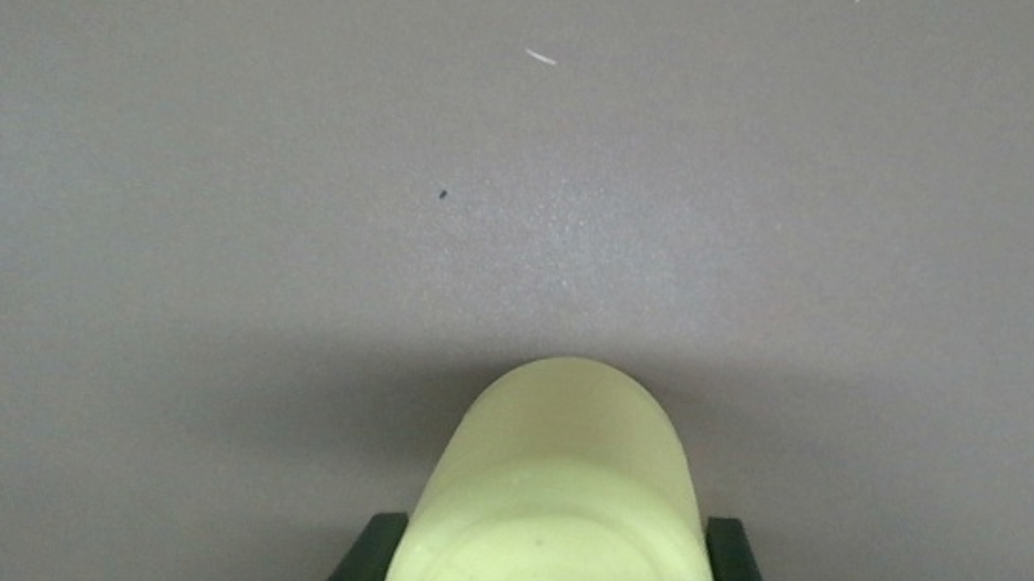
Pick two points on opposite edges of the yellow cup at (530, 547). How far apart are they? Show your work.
True size ≈ 5.2 cm
Endpoints: (398, 547), (703, 547)
Size in the image = 703 - 398 = 305 px
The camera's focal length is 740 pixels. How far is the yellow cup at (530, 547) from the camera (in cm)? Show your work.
Depth = focal length * true size / size in the image = 740 * 5.2 / 305 = 12.6 cm
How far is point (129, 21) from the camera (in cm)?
20.2
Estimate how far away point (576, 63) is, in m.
0.206
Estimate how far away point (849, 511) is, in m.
0.203
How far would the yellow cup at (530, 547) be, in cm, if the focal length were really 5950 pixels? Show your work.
Depth = focal length * true size / size in the image = 5950 * 5.2 / 305 = 101.4 cm
